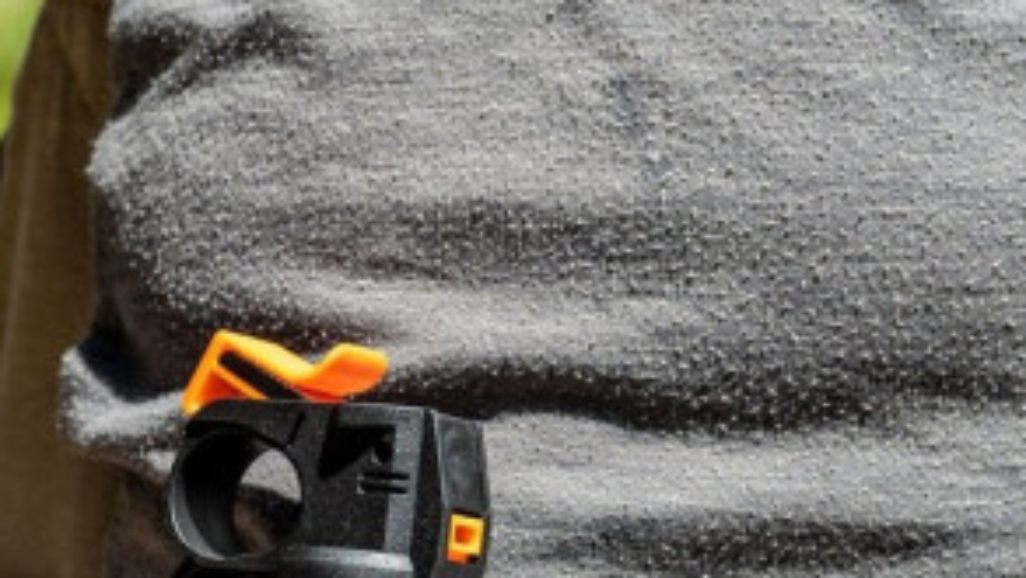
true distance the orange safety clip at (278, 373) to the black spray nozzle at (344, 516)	3 centimetres
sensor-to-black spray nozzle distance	96 centimetres
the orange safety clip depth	97 centimetres
